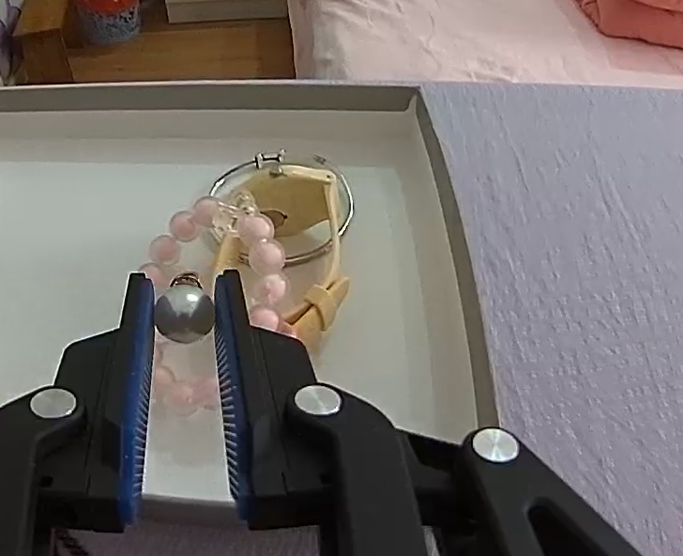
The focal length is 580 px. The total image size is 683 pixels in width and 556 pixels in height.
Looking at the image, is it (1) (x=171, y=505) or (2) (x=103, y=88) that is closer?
(1) (x=171, y=505)

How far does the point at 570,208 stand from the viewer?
28.8cm

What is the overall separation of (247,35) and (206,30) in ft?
0.480

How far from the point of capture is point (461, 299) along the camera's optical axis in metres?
0.222

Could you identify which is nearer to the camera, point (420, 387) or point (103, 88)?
point (420, 387)

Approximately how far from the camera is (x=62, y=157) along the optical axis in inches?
11.13

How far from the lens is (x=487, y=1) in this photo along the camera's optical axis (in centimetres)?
108.0

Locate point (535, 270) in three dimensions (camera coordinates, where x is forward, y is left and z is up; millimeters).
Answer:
(262, -91, 0)

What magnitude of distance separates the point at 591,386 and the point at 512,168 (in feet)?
0.429

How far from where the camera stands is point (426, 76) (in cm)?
88.8

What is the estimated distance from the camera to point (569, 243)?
0.894ft

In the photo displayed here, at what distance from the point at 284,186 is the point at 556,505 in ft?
0.619

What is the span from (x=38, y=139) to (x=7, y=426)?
0.276 meters

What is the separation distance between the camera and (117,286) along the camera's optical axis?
9.34 inches

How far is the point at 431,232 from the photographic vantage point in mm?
259

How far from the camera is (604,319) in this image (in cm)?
24.5

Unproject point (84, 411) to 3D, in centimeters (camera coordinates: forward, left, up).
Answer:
(7.2, 3.3, -2.0)

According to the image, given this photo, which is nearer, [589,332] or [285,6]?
[589,332]

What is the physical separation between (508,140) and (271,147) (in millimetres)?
137

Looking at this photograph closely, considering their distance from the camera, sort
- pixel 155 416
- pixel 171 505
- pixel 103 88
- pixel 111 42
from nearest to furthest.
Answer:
pixel 171 505
pixel 155 416
pixel 103 88
pixel 111 42

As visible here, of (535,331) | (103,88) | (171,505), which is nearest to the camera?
(171,505)

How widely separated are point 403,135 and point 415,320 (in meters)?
0.108

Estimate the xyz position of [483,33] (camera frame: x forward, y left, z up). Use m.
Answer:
(0.995, -0.285, 0.432)
